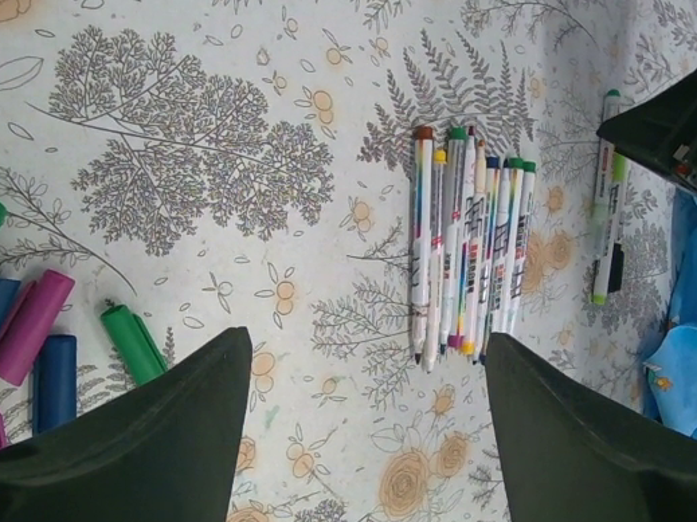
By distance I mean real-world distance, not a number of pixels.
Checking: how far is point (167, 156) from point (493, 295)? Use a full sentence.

The segment joining point (167, 156) and point (493, 295) has a length of 9 inches.

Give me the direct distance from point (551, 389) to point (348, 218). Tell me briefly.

The Euclidean distance from point (551, 389) to point (348, 218) measures 8 inches.

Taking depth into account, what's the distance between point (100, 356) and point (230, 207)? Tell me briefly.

The distance from point (100, 356) to point (230, 207) is 3 inches.

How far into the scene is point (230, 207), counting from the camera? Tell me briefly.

The z-distance from the camera to point (230, 207) is 10 inches.

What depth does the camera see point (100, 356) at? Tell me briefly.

Point (100, 356) sits 9 inches from the camera.

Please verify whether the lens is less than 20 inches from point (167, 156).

yes

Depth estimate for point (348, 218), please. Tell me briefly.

Point (348, 218) has a depth from the camera of 12 inches.

